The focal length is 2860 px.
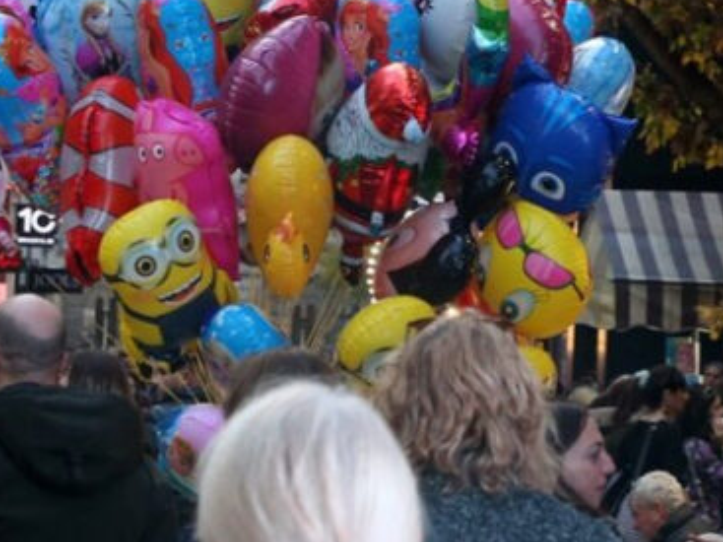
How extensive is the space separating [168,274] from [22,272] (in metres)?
30.5

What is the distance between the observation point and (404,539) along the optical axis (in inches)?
121

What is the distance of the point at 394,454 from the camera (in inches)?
123

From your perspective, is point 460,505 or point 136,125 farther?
point 136,125

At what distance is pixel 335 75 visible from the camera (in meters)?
13.1

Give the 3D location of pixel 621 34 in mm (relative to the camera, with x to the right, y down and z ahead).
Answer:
(2305, -2095, 25343)

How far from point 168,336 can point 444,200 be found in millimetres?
1786

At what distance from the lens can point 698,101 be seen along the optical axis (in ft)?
81.6

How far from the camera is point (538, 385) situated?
196 inches

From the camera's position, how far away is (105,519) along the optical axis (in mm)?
7084

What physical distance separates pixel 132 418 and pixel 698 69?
60.7 feet

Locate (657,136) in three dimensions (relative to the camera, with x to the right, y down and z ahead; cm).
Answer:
(265, -120, 2564)

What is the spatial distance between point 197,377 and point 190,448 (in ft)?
8.76

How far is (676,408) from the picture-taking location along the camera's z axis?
15046 millimetres

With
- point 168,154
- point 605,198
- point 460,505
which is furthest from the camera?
point 605,198

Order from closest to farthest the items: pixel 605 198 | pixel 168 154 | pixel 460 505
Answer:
pixel 460 505
pixel 168 154
pixel 605 198

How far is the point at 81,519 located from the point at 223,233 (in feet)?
19.7

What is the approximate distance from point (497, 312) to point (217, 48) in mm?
1825

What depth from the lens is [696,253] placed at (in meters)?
28.6

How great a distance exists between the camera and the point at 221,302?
42.5 ft

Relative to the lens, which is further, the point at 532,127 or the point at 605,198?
the point at 605,198

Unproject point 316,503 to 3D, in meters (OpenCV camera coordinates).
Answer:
(-0.05, 0.24, 3.02)

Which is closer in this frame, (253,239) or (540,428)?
(540,428)
